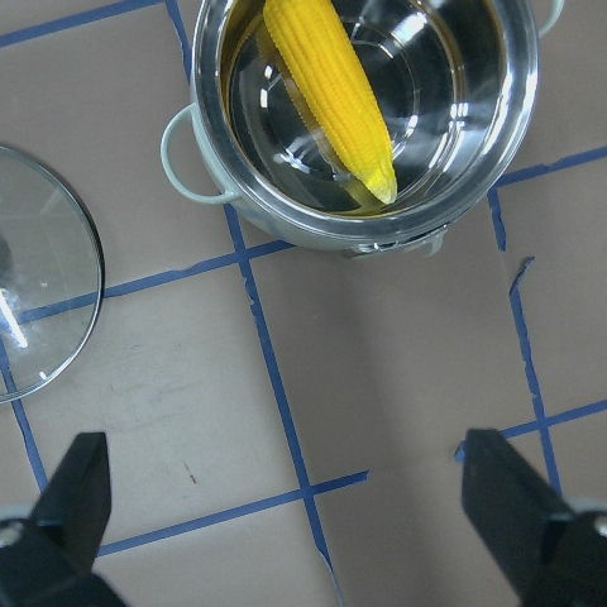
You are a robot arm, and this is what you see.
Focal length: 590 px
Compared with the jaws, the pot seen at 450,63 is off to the right.
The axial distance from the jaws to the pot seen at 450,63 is 0.360 m.
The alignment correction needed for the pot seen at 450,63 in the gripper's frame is 0.147 m right and 0.160 m up.
